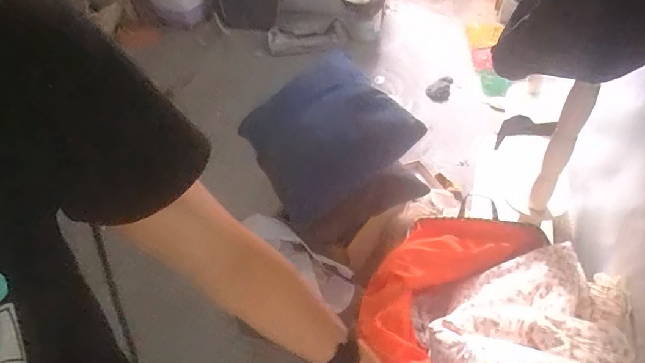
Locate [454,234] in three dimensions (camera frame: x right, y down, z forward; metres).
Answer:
(0.419, 0.169, 1.388)

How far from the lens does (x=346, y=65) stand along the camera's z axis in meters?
1.611

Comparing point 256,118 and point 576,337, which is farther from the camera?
point 256,118

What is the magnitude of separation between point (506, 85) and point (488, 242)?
1.078 m

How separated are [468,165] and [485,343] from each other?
3.606ft

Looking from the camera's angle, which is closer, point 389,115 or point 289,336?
point 289,336

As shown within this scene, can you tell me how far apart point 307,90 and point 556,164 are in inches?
34.12

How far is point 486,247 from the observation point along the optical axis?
133.5cm

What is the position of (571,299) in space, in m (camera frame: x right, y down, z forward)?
(0.640, 0.304, 1.128)

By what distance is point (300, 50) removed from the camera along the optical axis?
2.820m

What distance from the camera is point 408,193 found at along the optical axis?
4.971 ft

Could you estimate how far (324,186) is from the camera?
1608 mm

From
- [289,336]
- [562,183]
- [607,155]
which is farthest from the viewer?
[562,183]

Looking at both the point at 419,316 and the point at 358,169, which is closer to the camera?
the point at 419,316

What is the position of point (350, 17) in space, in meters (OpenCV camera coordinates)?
(0.180, -1.038, 2.769)

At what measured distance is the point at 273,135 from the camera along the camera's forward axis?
5.507 feet

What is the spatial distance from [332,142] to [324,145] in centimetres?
3.7

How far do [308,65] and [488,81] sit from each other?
3.869ft

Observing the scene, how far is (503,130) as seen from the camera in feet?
5.135

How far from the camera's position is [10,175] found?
0.976 ft

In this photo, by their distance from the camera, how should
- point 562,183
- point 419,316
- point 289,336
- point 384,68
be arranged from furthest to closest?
point 384,68
point 562,183
point 419,316
point 289,336

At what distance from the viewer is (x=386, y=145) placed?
1.440 metres

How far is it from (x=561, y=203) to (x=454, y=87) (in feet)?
2.986
